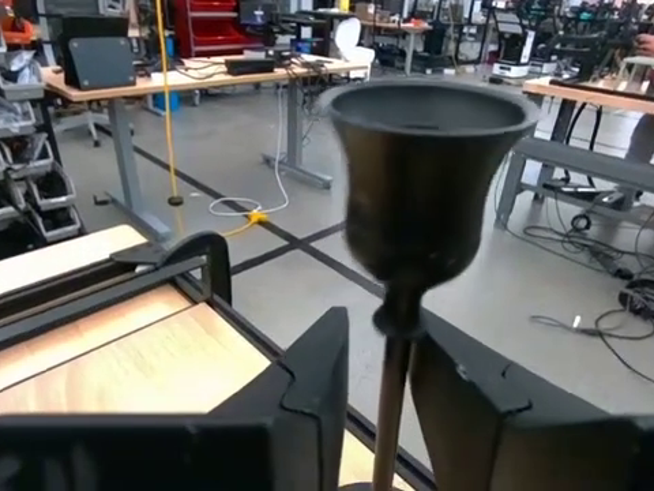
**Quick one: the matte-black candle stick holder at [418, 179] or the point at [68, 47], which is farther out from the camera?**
the point at [68, 47]

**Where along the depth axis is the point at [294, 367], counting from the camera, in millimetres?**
72 millimetres

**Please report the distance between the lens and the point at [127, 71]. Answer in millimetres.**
1900 millimetres

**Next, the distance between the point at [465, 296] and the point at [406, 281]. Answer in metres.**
1.947 metres

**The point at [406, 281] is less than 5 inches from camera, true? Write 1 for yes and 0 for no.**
1

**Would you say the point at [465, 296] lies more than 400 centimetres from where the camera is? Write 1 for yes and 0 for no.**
0

